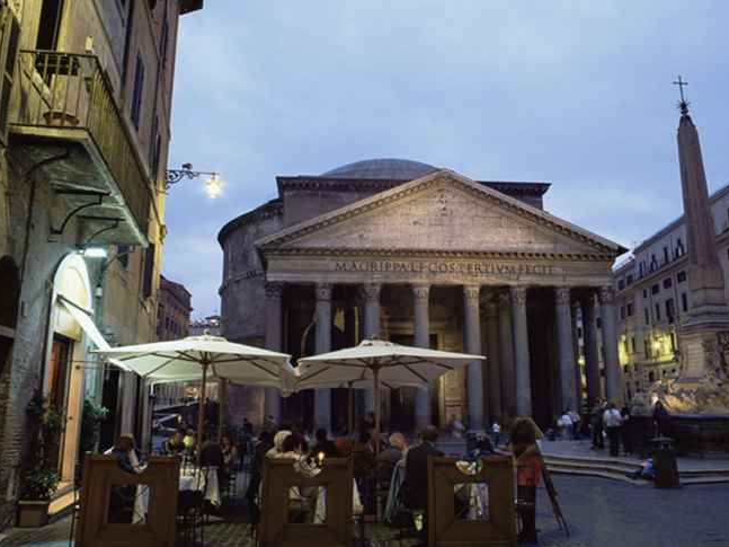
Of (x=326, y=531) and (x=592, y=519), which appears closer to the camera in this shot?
(x=326, y=531)

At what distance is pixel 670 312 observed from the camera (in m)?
45.9

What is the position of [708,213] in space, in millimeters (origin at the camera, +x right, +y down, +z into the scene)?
(7893, -1371, 13789)

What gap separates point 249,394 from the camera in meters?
40.1

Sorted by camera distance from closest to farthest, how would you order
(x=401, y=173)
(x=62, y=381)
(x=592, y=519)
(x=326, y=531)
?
(x=326, y=531) → (x=592, y=519) → (x=62, y=381) → (x=401, y=173)

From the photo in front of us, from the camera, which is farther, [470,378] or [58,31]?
[470,378]

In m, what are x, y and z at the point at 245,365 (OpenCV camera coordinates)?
(-2.05, 1.59, 10.36)

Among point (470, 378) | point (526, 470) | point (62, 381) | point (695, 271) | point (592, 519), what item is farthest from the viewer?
point (470, 378)

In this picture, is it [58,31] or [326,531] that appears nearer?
[326,531]

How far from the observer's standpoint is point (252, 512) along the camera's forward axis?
23.4 feet

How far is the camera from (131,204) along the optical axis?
964cm

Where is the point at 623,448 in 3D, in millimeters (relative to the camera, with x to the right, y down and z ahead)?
(6679, 4500, 15480)

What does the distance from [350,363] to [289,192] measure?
28658mm

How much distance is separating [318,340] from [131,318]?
41.6ft

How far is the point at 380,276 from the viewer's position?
27.5 metres

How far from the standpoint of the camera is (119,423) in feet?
45.5

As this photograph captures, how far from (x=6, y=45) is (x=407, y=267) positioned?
22.0 meters

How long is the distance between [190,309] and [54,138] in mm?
63217

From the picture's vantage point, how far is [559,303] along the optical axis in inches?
1107

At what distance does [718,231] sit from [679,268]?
200 inches

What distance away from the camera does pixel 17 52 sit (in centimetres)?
685

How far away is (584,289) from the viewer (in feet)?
95.4

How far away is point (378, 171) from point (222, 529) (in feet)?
124
